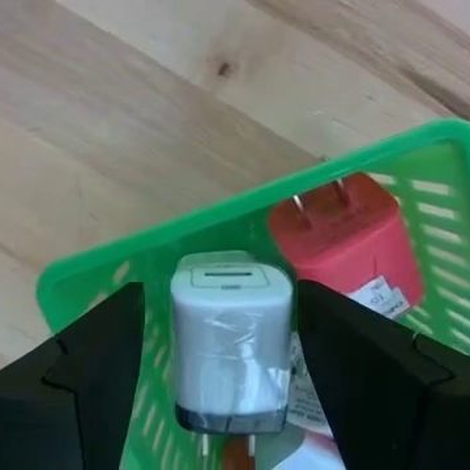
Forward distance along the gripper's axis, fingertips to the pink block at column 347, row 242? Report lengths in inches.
0.4 in
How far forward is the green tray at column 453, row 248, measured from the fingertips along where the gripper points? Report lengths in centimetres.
1.0 cm
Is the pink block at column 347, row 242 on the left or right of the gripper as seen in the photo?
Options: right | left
right
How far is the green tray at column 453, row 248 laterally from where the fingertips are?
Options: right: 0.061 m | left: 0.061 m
right: 0.061 m
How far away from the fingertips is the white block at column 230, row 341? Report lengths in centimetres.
1.5 cm
